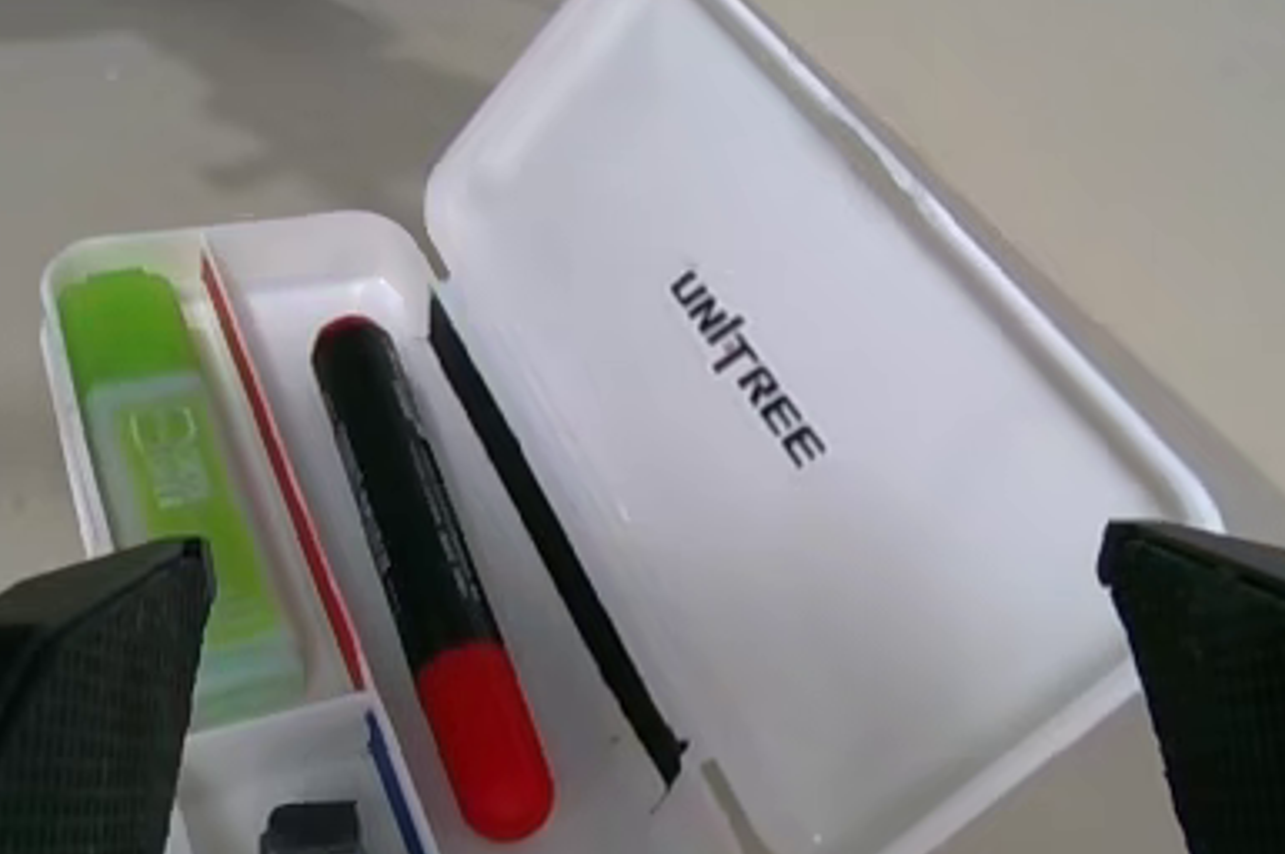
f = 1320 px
Q: Reading the objects left to right like words in a sentence, does the red marker at [465, 682] come before or after the green marker at [148, 408]?
(a) after
(b) before
A: a
Q: After rotating the frame by 180°, which direction from the green marker at [148, 408], left or right, would you look to find the lid at [829, 465]?
(a) left
(b) right
A: a
Q: After rotating the frame by 180°, which direction from the red marker at [465, 682], left or right, would you look to find the lid at [829, 465]?
(a) left
(b) right
A: a
Q: If the items were numbered upward starting from the bottom of the picture, which of the lid at [829, 465] or the red marker at [465, 682] gets the smaller number?
(a) the red marker
(b) the lid
A: a
